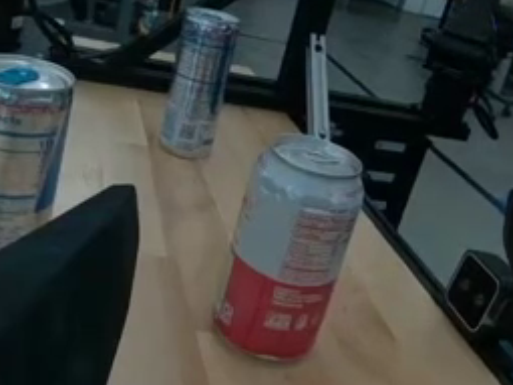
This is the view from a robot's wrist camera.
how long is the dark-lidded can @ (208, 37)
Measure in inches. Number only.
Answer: 5.6
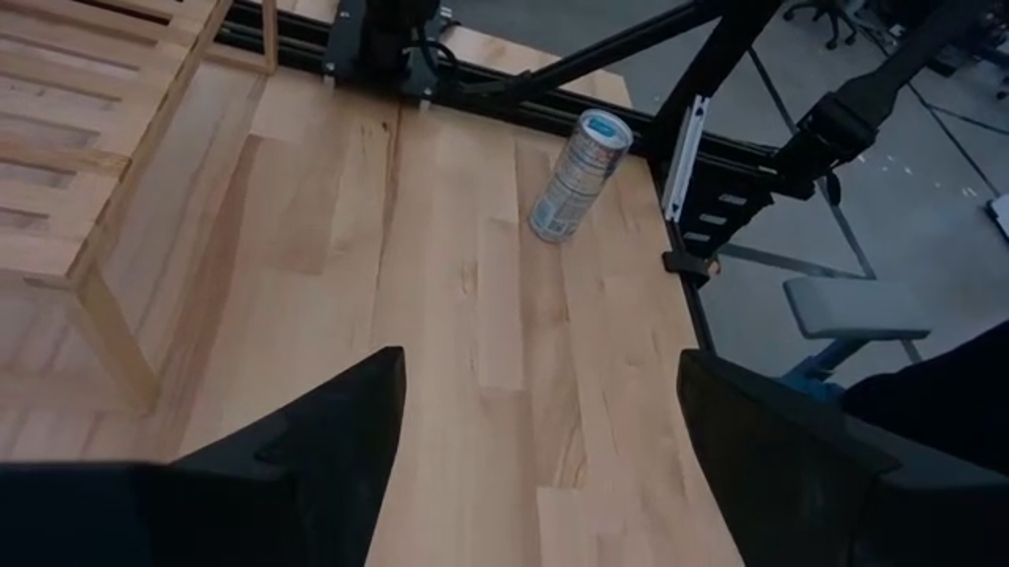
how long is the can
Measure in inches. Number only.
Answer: 5.6
